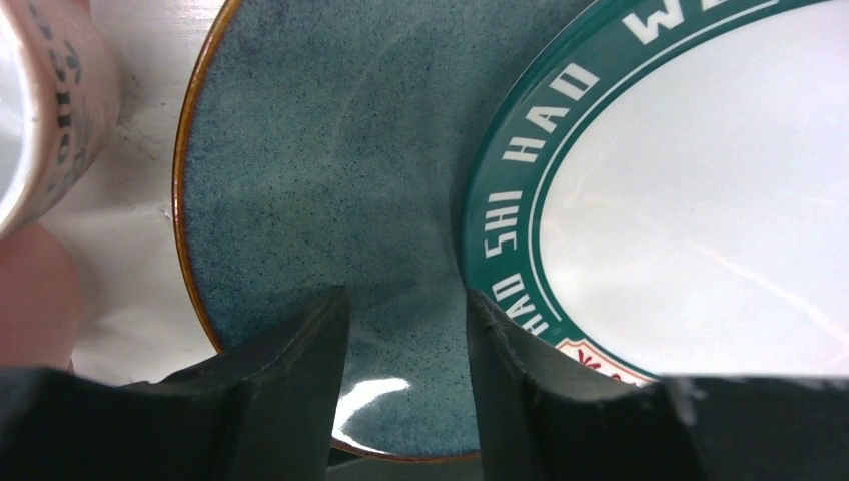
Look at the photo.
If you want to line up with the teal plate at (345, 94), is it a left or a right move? To line up with the teal plate at (345, 94), the gripper must shift left.
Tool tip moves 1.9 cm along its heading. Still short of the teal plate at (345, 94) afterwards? yes
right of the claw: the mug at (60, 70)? no
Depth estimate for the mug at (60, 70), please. The mug at (60, 70) lies at roughly 7.3 cm from the camera.
